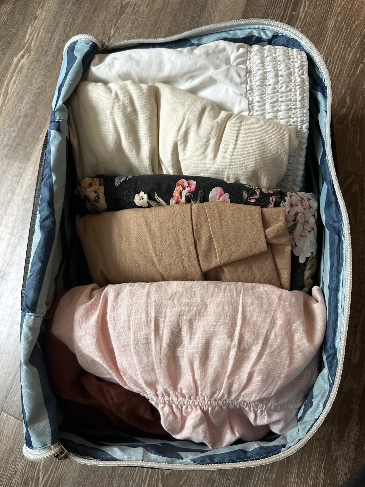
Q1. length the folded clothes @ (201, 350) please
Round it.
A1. Around 22 centimetres, longest side.

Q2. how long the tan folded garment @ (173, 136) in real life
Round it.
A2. About 20 centimetres, I think.

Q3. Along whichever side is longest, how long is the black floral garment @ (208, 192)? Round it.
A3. I'd guess 21 centimetres.

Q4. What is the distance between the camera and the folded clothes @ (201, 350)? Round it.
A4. Around 43 centimetres.

